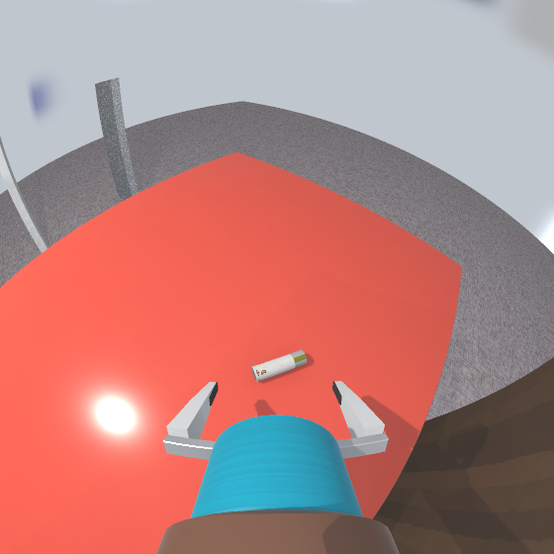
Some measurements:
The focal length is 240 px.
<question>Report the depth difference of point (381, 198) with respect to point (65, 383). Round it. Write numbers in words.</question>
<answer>One hundred eighty-nine centimetres.</answer>
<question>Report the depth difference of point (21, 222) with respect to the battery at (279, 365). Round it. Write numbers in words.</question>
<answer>One hundred twenty-one centimetres.</answer>
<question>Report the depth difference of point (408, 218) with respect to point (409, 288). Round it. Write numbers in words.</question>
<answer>One hundred fifty-nine centimetres.</answer>
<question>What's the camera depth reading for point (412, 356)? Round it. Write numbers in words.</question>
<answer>Twenty-four centimetres.</answer>
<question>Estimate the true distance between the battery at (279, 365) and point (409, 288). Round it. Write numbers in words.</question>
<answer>Twenty-one centimetres.</answer>
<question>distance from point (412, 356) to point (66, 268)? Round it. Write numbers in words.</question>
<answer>Forty-seven centimetres.</answer>
